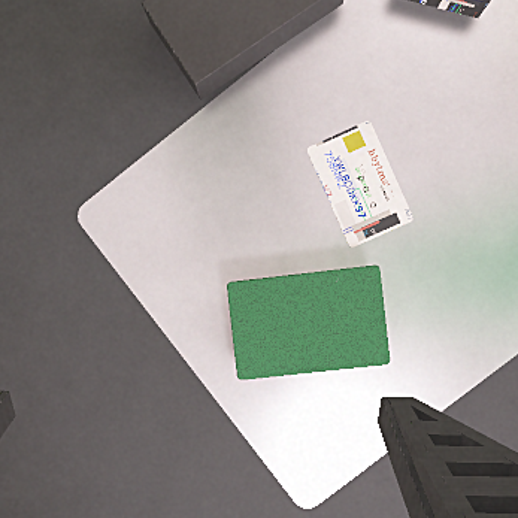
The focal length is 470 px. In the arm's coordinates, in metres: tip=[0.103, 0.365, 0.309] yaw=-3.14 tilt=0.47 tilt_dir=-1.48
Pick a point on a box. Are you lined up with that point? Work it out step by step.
Box: at (242, 8)
Spot straight below the gripper: (251, 329)
Offset right in the image ~ -0.011 m
Offset up in the image ~ 0.234 m
Image right, in the arm's axes = (cos(yaw), sin(yaw)) = (cos(-3.14), sin(-3.14)) = (-1.000, -0.002)
Image up, in the arm's axes = (-sin(yaw), cos(yaw)) = (0.002, -1.000)
Move = offset right * image right + offset up * image up = -0.011 * (-1.000, -0.002) + 0.234 * (0.002, -1.000) = (0.011, -0.234) m
New position = tip + move = (0.103, 0.365) + (0.011, -0.234) = (0.114, 0.131) m
Length of the move = sqrt(0.011**2 + (-0.234)**2) = 0.234 m
Lined up (within 0.02 m)? 0.234 >= 0.02, so no
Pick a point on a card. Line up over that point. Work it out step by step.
Card: at (360, 184)
Spot straight below the gripper: (251, 329)
Offset right in the image ~ 0.082 m
Offset up in the image ~ 0.113 m
Image right, in the arm's axes = (cos(yaw), sin(yaw)) = (cos(-3.14), sin(-3.14)) = (-1.000, -0.002)
Image up, in the arm's axes = (-sin(yaw), cos(yaw)) = (0.002, -1.000)
Move = offset right * image right + offset up * image up = 0.082 * (-1.000, -0.002) + 0.113 * (0.002, -1.000) = (-0.082, -0.113) m
New position = tip + move = (0.103, 0.365) + (-0.082, -0.113) = (0.021, 0.252) m
Length of the move = sqrt((-0.082)**2 + (-0.113)**2) = 0.140 m
Lined up to begin with (within 0.02 m)? 0.140 >= 0.02, so no
